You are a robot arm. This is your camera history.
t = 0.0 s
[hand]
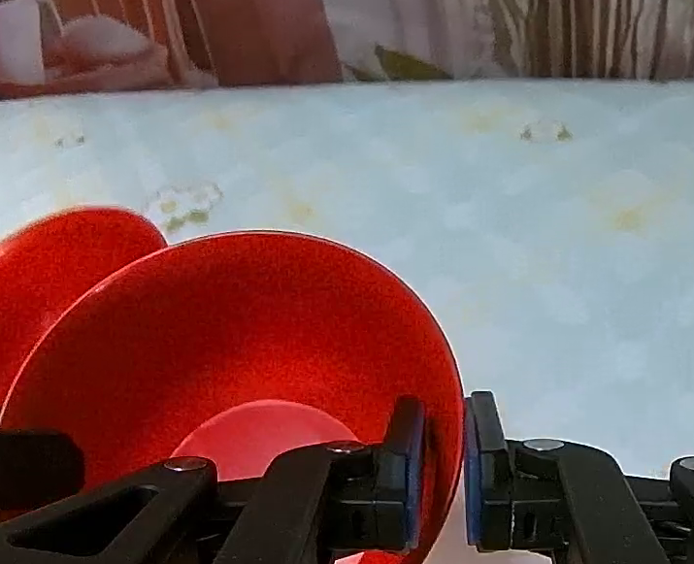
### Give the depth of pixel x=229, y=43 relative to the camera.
53.8 cm

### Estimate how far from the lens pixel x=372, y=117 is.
40.8 cm

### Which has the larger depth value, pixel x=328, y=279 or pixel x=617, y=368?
Pixel x=617, y=368

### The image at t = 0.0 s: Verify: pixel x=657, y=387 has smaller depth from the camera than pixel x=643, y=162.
Yes

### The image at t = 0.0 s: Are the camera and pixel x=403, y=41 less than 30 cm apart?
No

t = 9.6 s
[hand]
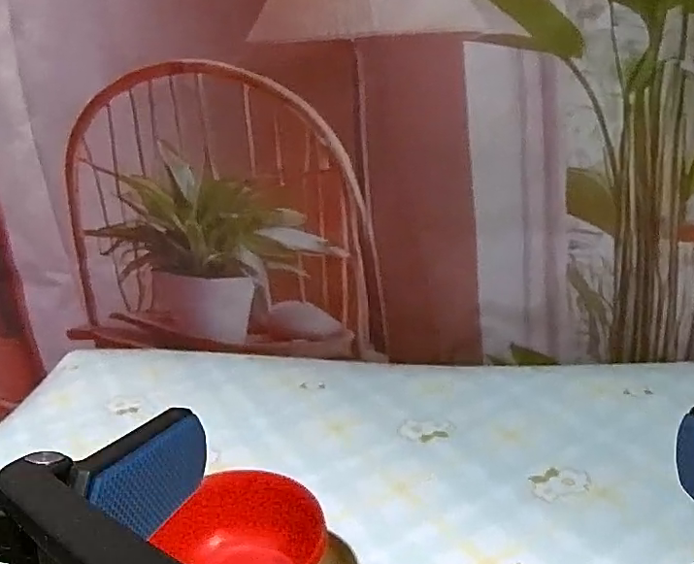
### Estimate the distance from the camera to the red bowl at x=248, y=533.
47.1 cm

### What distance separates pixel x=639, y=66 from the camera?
61.3 cm

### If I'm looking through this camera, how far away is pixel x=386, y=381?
71.1 cm

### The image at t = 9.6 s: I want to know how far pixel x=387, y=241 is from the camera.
77.5 cm

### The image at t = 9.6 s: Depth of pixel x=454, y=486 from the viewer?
54.2 cm

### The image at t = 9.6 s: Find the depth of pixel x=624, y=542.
45.1 cm

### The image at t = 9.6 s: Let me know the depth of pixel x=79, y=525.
7.8 cm

